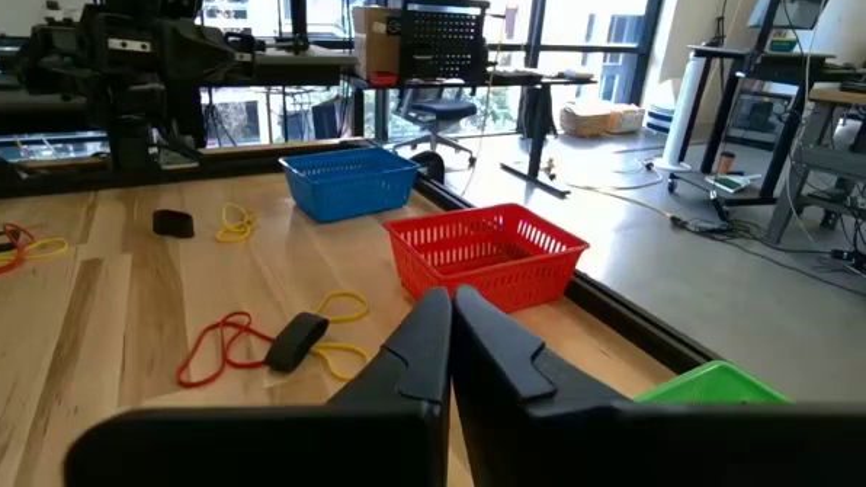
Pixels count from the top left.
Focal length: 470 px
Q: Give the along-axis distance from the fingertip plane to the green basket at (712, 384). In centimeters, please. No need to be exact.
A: 12 centimeters or so.
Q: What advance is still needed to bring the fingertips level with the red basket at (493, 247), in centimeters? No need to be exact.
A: About 36 centimeters along the axis.
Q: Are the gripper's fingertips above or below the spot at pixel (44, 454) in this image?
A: The gripper's fingertips appear above the spot at pixel (44, 454) in the image.
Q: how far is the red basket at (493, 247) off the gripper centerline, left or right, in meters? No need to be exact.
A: Maybe 0.08 meters right.
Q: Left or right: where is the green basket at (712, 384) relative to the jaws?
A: Right.
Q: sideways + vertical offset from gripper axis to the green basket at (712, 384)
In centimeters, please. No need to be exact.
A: It's 16 centimeters right and 12 centimeters down.
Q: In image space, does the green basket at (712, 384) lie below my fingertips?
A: Yes.
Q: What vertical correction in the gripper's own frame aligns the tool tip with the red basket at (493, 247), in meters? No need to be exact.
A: Move the gripper 0.14 meters down.
